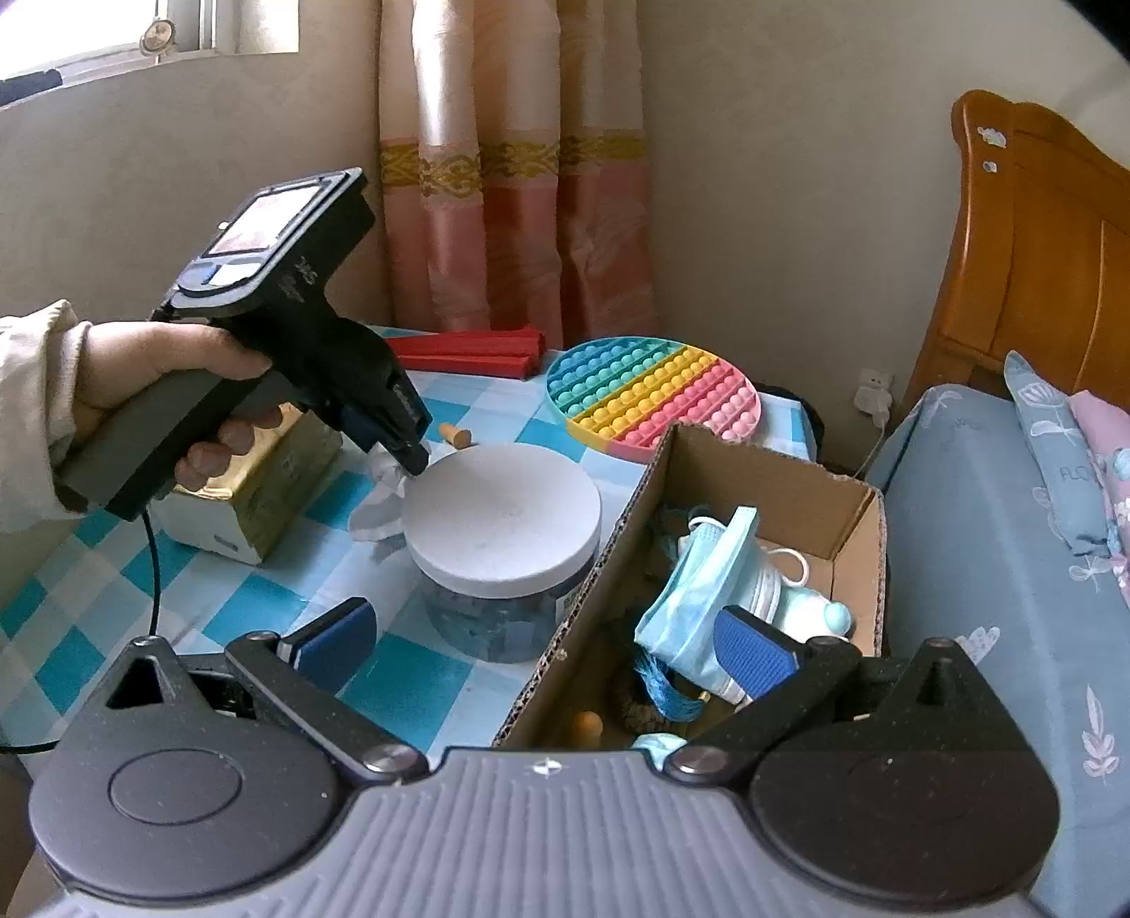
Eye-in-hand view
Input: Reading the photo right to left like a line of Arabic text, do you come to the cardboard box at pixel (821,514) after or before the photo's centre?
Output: before
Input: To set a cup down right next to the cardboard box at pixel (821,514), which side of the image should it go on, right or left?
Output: right
